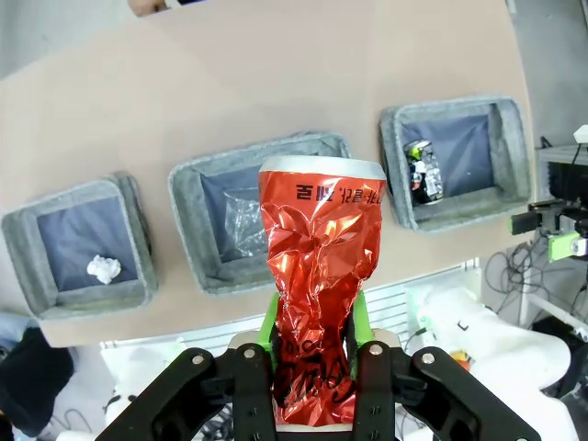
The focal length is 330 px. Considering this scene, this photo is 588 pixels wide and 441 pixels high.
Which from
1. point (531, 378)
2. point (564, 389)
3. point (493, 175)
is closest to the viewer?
point (531, 378)

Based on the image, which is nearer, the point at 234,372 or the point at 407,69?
the point at 234,372

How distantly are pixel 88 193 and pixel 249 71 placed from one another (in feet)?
1.191

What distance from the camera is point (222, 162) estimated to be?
54.3cm

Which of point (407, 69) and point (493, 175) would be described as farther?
point (493, 175)

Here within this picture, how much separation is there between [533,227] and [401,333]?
1.947ft

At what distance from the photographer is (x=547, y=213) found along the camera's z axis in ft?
1.077

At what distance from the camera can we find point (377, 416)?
0.079 m

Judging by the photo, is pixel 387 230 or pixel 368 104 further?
pixel 387 230

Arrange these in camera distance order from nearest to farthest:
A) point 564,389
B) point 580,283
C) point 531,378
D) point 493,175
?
point 531,378 < point 493,175 < point 564,389 < point 580,283

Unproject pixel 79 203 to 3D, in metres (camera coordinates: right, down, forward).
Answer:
(-0.408, -0.042, 0.527)

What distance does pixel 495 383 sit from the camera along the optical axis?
48.2 centimetres

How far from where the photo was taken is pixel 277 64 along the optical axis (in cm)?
53.2

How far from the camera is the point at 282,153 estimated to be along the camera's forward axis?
0.556 meters

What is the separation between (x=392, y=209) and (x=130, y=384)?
68.7cm

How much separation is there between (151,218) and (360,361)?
0.544 metres

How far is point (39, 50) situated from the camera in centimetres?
112.6

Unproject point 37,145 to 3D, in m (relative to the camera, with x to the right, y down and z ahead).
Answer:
(-0.511, -0.157, 0.495)

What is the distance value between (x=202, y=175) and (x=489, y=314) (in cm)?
67.6

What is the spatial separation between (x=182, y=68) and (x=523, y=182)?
683 mm

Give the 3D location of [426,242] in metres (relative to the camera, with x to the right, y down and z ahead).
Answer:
(0.260, 0.033, 0.644)

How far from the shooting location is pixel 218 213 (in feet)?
1.871

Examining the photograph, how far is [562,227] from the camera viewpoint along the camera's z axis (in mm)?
304
